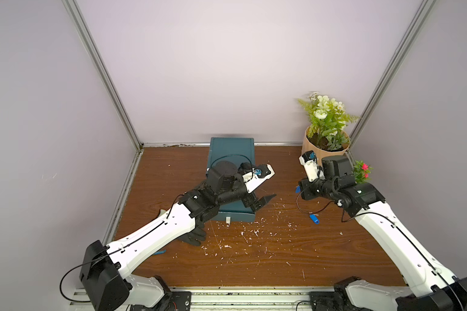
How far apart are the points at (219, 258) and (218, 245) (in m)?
0.050
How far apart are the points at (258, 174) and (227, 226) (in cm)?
43.3
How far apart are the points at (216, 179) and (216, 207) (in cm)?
7.6
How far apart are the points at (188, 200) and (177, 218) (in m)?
0.057
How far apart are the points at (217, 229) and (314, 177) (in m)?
0.462
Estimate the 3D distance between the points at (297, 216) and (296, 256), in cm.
17.0
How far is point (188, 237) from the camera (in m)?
0.889
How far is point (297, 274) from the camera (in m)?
0.814
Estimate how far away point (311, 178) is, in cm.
67.9
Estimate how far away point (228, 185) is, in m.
0.552
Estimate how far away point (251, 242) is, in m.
0.887
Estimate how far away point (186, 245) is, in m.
0.884
